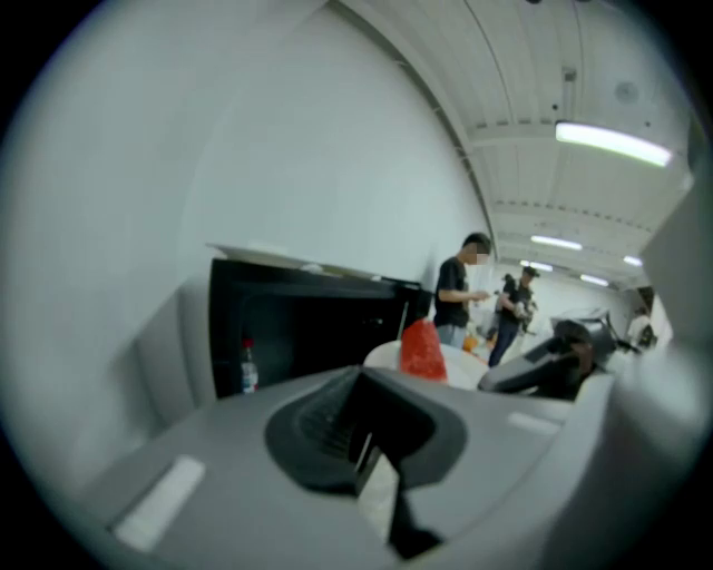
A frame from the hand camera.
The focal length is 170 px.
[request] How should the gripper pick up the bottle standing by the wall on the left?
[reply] Grip it gently around the middle and keep it upright so it doesn't tip over.
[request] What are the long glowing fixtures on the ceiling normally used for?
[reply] Lighting the room
[request] From this vantage point, how far off is pixel (502, 212)?
[reply] Around 249.9 cm.
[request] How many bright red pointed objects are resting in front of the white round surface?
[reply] Just one
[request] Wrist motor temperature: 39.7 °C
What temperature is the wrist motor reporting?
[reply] 39.7 °C
